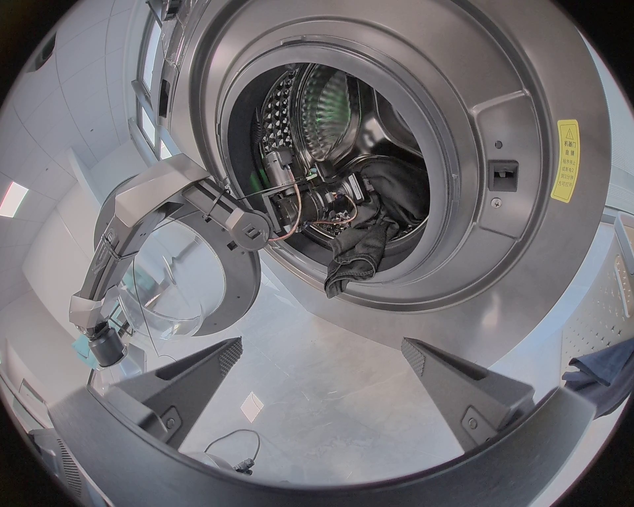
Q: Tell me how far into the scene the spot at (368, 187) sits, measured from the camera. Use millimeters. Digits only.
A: 264
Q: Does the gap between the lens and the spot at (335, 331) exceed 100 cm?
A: no
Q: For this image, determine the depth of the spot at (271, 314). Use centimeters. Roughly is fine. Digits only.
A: 75
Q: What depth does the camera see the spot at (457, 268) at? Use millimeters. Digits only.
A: 148
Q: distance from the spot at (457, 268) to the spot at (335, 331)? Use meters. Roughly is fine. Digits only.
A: 0.49
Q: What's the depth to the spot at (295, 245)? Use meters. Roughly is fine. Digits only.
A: 0.35
